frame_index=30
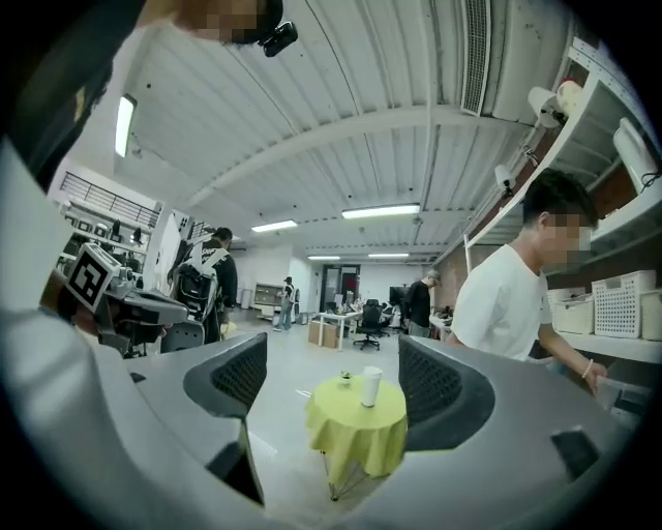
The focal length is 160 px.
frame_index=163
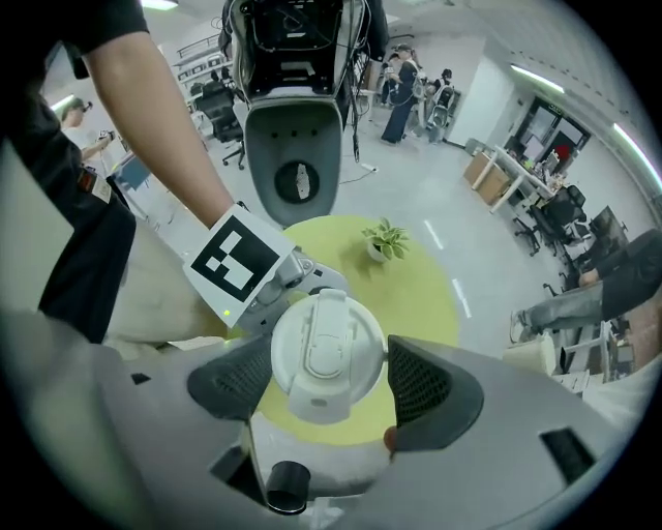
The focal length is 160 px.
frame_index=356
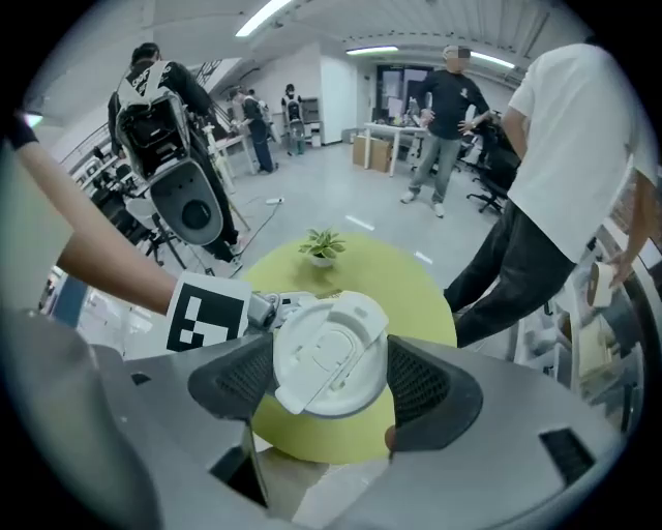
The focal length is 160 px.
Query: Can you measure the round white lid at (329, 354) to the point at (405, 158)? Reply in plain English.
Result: The distance from the round white lid at (329, 354) to the point at (405, 158) is 12.9 ft.
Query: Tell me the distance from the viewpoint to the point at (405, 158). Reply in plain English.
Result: From where the picture was taken, the point at (405, 158) is about 9.4 ft away.
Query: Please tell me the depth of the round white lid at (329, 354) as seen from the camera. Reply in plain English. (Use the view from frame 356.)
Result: The depth of the round white lid at (329, 354) is 0.3 ft.
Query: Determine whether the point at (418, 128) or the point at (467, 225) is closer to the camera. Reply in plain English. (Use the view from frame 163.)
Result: From the camera's viewpoint, the closer of the point at (418, 128) and the point at (467, 225) is the point at (467, 225).
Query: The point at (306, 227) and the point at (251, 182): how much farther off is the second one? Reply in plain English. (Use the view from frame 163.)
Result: The distance from the camera to the point at (251, 182) exceeds that to the point at (306, 227) by 3.6 ft.
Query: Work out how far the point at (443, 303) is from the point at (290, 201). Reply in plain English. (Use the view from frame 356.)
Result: The distance from the point at (443, 303) to the point at (290, 201) is 6.2 ft.
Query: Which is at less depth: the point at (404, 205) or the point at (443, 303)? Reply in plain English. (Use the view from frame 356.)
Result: Checking the point at (404, 205) against the point at (443, 303), the one with less depth is the point at (443, 303).
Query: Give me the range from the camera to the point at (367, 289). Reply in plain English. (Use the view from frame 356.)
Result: The z-distance from the camera to the point at (367, 289) is 1.1 ft.
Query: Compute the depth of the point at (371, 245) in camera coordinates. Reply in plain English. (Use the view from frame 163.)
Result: The range from the camera to the point at (371, 245) is 1.1 ft.
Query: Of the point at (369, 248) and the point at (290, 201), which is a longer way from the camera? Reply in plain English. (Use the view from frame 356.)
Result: From the camera's viewpoint, the farther of the point at (369, 248) and the point at (290, 201) is the point at (290, 201).
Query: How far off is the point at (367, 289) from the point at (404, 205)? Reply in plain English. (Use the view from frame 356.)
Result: The distance separating the point at (404, 205) and the point at (367, 289) is roughly 5.8 ft.
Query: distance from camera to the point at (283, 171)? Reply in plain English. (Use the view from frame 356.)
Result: Seen from the camera, the point at (283, 171) lies at a depth of 8.0 ft.
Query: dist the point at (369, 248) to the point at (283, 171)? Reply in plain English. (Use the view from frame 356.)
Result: distance from the point at (369, 248) to the point at (283, 171) is roughly 9.0 ft
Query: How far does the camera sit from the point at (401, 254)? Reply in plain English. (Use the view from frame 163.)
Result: The point at (401, 254) has a depth from the camera of 1.0 ft.
